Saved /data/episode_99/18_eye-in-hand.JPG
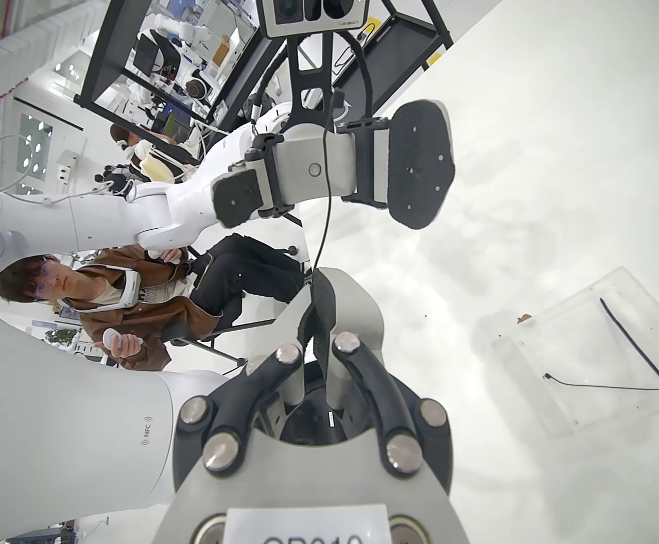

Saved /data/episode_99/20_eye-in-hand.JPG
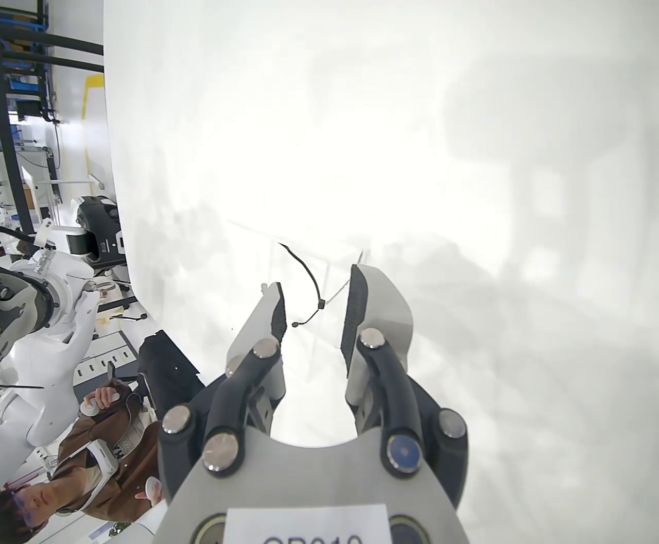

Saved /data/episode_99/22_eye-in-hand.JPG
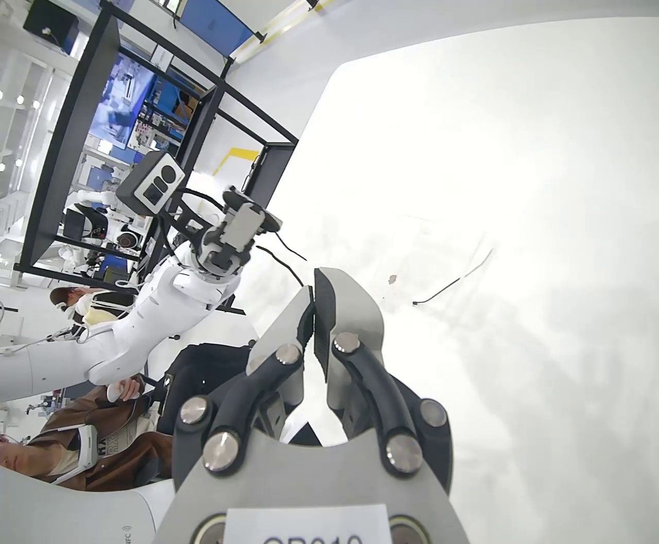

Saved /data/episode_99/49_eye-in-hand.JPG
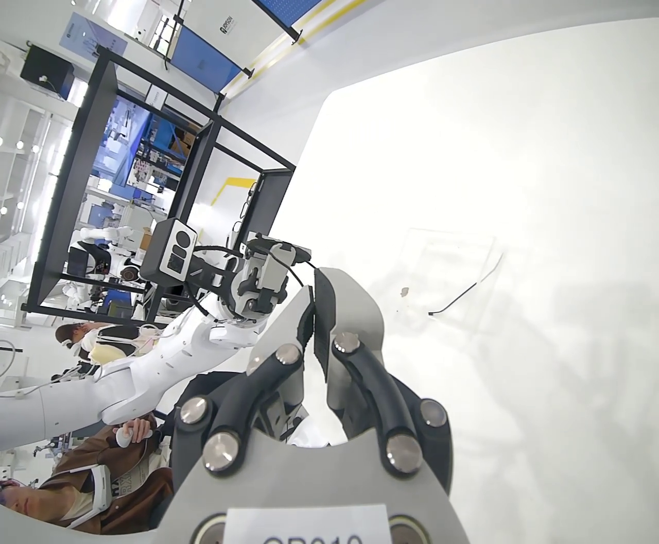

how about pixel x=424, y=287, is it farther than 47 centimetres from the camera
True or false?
False
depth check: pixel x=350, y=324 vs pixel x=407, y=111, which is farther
Pixel x=407, y=111
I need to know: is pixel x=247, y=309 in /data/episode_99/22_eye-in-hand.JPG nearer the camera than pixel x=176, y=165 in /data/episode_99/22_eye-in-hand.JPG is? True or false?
False
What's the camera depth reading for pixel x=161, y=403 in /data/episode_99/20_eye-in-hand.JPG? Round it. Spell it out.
Eighty-eight centimetres
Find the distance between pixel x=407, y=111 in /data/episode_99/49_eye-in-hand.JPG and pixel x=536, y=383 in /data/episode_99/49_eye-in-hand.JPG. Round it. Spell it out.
Forty-three centimetres
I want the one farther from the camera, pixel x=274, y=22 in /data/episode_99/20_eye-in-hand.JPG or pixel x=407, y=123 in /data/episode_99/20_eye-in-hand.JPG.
Pixel x=274, y=22 in /data/episode_99/20_eye-in-hand.JPG
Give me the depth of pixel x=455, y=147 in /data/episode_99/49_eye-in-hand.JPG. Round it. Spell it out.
Thirty-two centimetres
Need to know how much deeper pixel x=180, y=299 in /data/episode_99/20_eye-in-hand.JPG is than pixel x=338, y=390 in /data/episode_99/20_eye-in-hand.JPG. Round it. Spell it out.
Seventeen centimetres
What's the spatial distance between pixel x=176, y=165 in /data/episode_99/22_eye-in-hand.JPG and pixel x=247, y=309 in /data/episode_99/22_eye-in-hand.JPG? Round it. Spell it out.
Thirty-seven centimetres
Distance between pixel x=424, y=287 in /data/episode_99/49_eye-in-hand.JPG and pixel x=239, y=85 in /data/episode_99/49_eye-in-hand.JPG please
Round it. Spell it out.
Five hundred eighty-six centimetres
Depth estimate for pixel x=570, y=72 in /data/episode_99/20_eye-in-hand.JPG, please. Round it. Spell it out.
Eight centimetres
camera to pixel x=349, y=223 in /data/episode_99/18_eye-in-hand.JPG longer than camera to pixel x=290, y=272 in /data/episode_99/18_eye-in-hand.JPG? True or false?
False
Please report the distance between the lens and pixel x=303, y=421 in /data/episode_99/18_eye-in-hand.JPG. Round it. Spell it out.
Sixty-four centimetres
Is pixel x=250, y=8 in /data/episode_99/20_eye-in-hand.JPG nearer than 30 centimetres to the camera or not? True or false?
True
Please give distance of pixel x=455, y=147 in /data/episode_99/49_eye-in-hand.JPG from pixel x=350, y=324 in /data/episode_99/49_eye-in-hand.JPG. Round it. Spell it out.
Thirty-five centimetres
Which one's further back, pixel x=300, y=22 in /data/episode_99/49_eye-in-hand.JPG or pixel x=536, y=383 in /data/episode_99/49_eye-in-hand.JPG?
Pixel x=300, y=22 in /data/episode_99/49_eye-in-hand.JPG
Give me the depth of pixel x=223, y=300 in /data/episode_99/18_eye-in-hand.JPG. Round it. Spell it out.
Ninety-six centimetres
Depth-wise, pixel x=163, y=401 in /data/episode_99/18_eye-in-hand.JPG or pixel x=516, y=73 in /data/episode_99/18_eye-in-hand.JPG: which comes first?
Pixel x=516, y=73 in /data/episode_99/18_eye-in-hand.JPG
